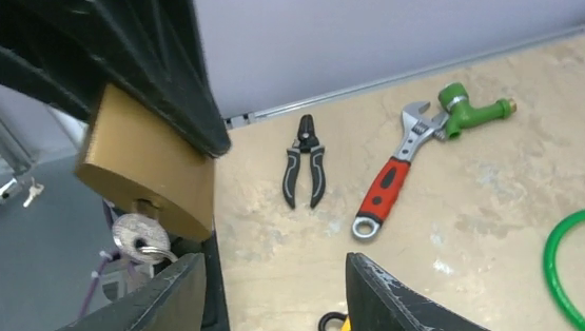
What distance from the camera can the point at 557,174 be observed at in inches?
22.79

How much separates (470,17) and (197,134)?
715 mm

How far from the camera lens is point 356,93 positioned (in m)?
0.762

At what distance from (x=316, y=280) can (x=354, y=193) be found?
0.136 metres

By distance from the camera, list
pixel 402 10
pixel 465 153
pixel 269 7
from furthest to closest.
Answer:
1. pixel 402 10
2. pixel 269 7
3. pixel 465 153

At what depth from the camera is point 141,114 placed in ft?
0.559

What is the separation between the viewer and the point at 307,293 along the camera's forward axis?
51.8 cm

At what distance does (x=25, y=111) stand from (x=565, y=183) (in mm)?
765

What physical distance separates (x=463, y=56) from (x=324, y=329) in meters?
0.552

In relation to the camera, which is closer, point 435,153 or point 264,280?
point 264,280

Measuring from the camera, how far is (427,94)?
716 millimetres

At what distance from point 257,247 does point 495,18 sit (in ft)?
1.835

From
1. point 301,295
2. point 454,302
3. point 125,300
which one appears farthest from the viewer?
point 301,295

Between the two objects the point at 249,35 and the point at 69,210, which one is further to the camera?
the point at 249,35

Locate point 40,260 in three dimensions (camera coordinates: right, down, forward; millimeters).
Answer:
(-338, 128, 595)

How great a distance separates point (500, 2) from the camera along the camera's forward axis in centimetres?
76.2

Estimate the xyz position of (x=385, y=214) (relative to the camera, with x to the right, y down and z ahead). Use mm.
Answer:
(113, 60, 561)

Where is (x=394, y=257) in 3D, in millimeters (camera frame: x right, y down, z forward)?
(119, 108, 533)

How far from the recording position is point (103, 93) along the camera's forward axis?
0.165 meters

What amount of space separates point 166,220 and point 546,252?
474mm

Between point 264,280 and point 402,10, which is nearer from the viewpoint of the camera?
point 264,280

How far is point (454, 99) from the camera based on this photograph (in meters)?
0.654

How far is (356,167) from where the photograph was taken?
0.637m
